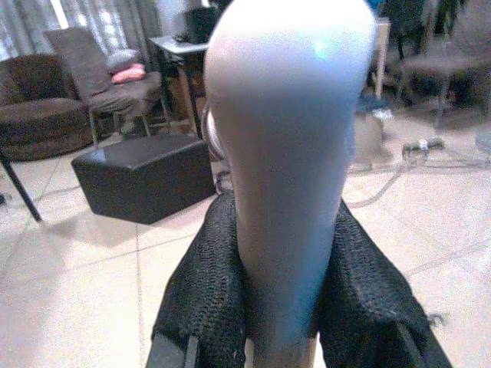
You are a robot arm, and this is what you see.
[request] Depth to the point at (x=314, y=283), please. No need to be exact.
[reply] Roughly 6 cm from the viewpoint.
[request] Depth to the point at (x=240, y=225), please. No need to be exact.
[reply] Roughly 6 cm from the viewpoint.
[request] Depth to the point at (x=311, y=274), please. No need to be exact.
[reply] Roughly 6 cm from the viewpoint.
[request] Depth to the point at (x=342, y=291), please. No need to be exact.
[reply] Roughly 6 cm from the viewpoint.
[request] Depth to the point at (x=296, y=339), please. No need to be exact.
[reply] Roughly 7 cm from the viewpoint.
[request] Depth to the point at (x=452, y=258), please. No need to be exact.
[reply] Roughly 103 cm from the viewpoint.
